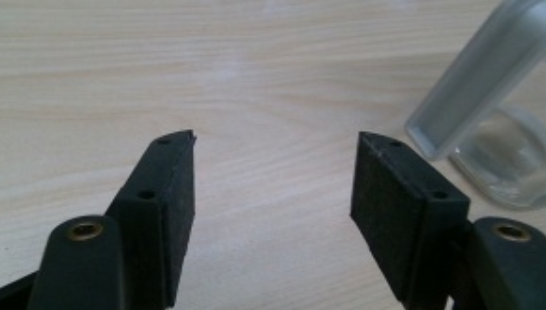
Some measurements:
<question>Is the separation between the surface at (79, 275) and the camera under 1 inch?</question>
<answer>no</answer>
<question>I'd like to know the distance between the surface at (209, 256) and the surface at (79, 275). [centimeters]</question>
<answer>They're about 8.9 centimeters apart.</answer>
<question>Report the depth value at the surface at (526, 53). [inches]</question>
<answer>Looks like 5.5 inches.</answer>
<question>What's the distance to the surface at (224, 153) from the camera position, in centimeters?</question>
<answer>That's 17.9 centimeters.</answer>
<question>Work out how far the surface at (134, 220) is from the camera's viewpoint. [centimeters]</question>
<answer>7.6 centimeters or so.</answer>
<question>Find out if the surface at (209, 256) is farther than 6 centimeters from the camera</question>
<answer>yes</answer>
